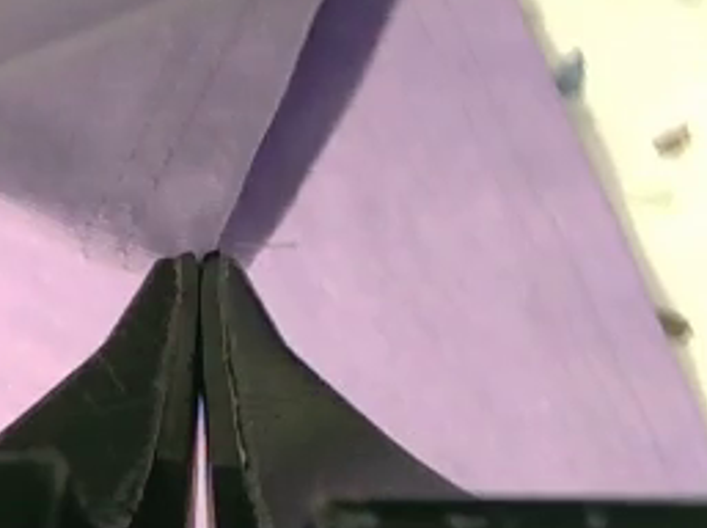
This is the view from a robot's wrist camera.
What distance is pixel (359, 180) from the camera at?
0.263 metres
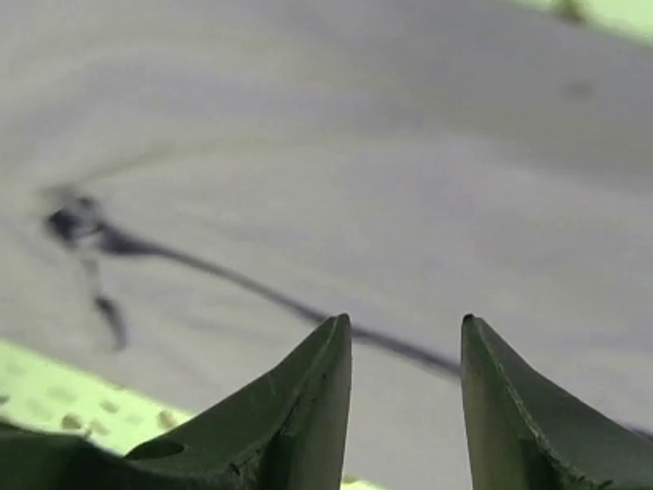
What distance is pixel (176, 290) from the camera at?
0.276 metres
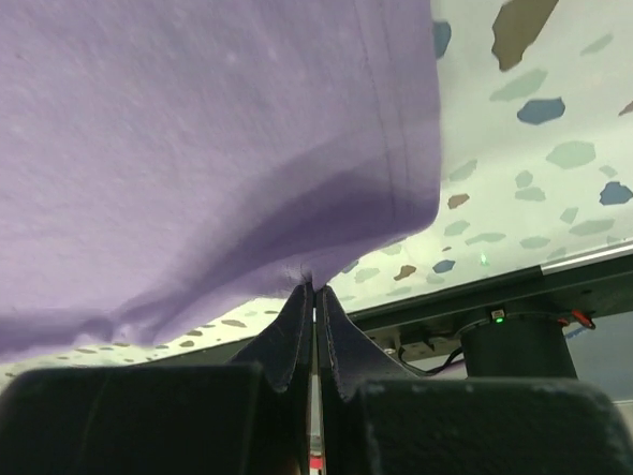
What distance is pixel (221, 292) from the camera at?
0.244 metres
